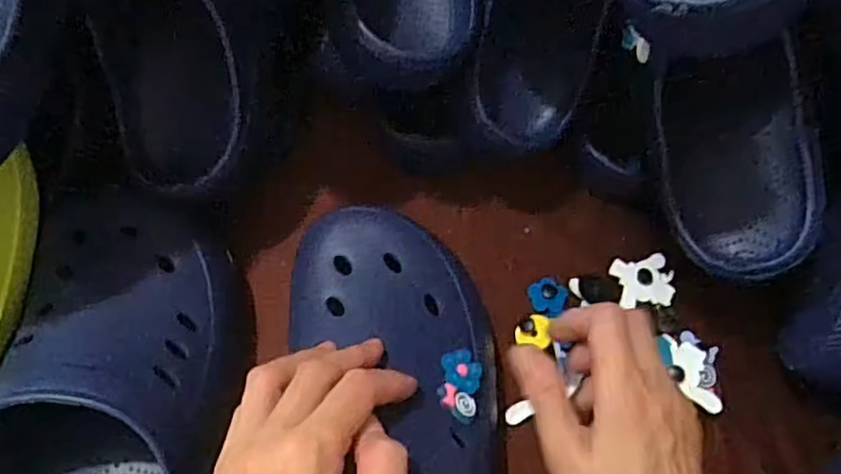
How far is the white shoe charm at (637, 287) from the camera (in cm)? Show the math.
Opposite edges: (608, 273), (673, 273)
Physical span ≈ 4.4 cm
Span in the image = 673 − 608 = 65 px
Focal length ≈ 660 px
Depth = focal length × physical span ÷ span in the image = 660 × 4.4 ÷ 65 = 44.7 cm
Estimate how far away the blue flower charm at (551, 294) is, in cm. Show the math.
Opposite edges: (526, 293), (570, 293)
Physical span ≈ 2.9 cm
Span in the image = 570 − 526 = 44 px
Depth = focal length × physical span ÷ span in the image = 660 × 2.9 ÷ 44 = 43.5 cm
